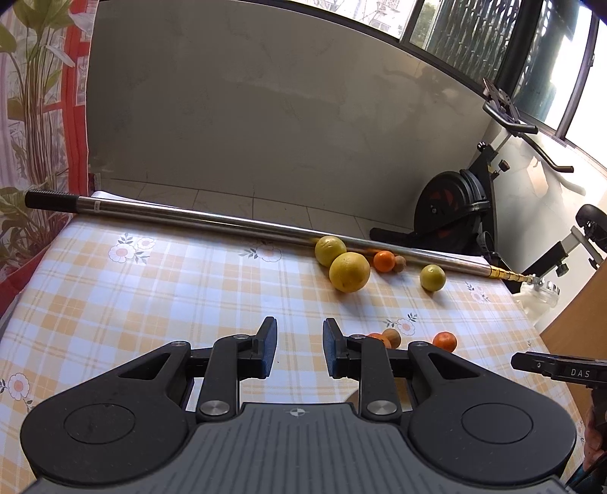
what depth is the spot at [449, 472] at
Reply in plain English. I'd say 36 mm.
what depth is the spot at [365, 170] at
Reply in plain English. I'd say 1456 mm.
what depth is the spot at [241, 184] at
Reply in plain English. I'd say 1438 mm.
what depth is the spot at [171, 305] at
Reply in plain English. I'd say 302 mm.
